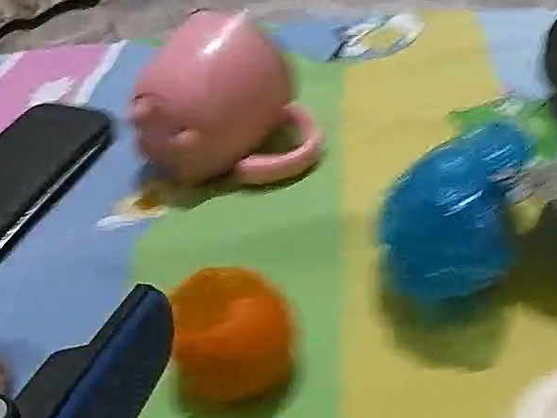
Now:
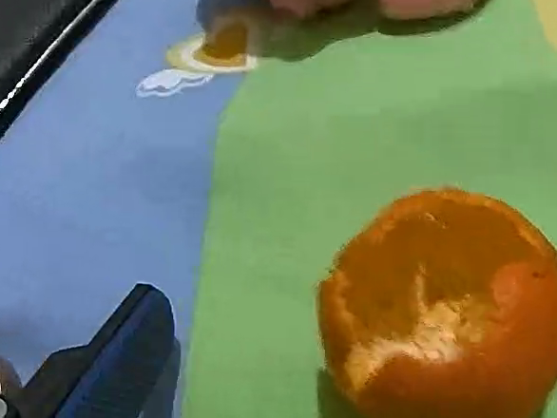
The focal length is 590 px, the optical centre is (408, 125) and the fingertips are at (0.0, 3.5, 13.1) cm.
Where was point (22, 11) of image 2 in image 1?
[25, 173]
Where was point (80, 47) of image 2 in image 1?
[64, 198]
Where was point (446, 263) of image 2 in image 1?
[214, 297]
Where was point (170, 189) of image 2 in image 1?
[111, 281]
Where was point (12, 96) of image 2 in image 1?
[21, 224]
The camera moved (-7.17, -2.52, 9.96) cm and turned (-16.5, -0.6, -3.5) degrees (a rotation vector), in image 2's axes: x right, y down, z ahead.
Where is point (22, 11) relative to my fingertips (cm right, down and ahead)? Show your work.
In image 1: (25, 173)
Lens distortion: too large to triangulate
Estimated depth ≈ 17.9 cm
Right of the camera ≈ -14.1 cm
Down from the camera ≈ -4.2 cm
Offset = (right, down, depth) − fingertips = (-14.1, -4.2, 17.9) − (0.0, 3.5, 13.1) = (-14.1, -7.7, 4.8) cm
Between the fingers? no
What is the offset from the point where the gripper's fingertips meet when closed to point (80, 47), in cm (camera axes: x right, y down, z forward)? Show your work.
In image 1: (64, 198)
Lens distortion: too large to triangulate
Estimated depth ≈ 18.3 cm
Right of the camera ≈ -11.5 cm
Down from the camera ≈ -2.7 cm
Offset = (right, down, depth) − fingertips = (-11.5, -2.7, 18.3) − (0.0, 3.5, 13.1) = (-11.5, -6.2, 5.2) cm
Between the fingers? no
